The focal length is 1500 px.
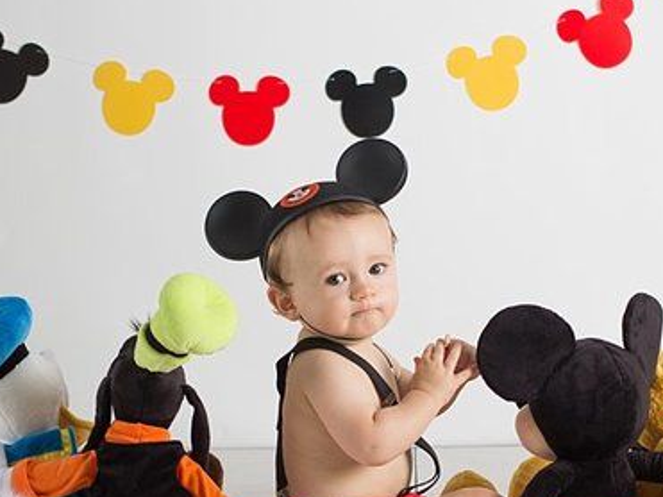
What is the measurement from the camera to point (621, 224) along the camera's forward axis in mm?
3019

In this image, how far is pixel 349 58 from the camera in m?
2.99

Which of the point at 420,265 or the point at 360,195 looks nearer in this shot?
the point at 360,195

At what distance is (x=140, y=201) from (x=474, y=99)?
70cm

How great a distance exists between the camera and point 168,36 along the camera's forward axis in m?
3.02

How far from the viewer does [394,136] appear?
300cm

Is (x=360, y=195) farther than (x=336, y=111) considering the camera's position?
No

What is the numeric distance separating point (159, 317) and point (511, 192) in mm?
1363

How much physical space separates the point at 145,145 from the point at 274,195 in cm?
28

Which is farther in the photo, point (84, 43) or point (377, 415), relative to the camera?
point (84, 43)

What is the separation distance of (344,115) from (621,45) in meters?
0.57

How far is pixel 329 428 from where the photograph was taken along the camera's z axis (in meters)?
1.87

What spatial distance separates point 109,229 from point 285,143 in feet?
1.30

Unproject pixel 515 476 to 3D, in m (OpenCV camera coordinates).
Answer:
(0.25, 0.31, 2.05)

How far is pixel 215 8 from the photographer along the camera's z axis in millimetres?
3014

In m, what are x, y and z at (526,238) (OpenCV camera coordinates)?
(0.39, -0.02, 3.03)

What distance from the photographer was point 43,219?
10.1 feet

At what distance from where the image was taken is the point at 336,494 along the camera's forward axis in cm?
190

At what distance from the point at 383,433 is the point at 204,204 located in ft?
4.22

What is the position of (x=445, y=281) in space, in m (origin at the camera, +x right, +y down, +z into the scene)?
(0.23, 0.07, 3.03)

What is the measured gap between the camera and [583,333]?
3.03 metres
